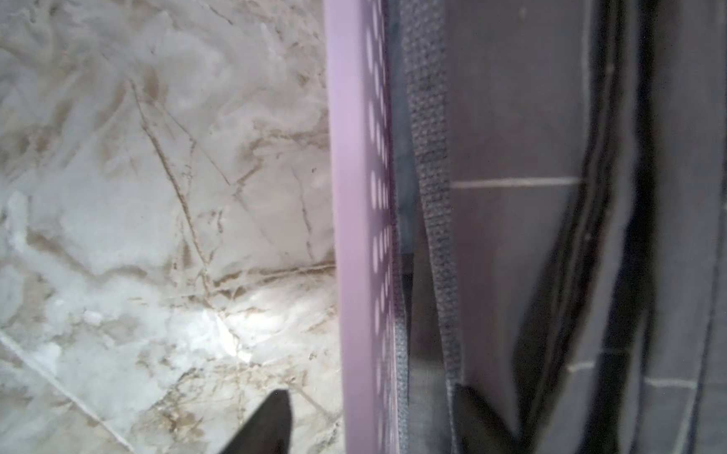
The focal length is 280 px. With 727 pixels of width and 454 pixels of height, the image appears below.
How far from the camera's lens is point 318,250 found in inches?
5.55

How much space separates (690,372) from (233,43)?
0.686 feet

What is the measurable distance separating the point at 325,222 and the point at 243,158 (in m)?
0.050

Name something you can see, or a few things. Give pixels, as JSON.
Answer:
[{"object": "wall", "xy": [349, 200]}, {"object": "cloth", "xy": [518, 112]}]

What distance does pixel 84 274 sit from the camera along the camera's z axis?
156 millimetres

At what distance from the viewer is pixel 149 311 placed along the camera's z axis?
0.154m

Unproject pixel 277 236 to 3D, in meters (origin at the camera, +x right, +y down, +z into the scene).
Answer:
(-0.043, 0.005, 0.143)

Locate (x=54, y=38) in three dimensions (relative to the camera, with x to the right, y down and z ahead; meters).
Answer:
(-0.152, -0.087, 0.148)

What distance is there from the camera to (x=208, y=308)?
150 mm

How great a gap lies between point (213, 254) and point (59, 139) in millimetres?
96

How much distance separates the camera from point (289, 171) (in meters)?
0.140

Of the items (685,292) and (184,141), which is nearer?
(685,292)

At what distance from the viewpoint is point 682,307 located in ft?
0.246

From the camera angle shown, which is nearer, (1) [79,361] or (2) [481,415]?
(2) [481,415]

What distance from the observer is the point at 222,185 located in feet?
0.472

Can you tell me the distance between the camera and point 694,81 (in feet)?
0.203

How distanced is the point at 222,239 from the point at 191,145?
4.6cm
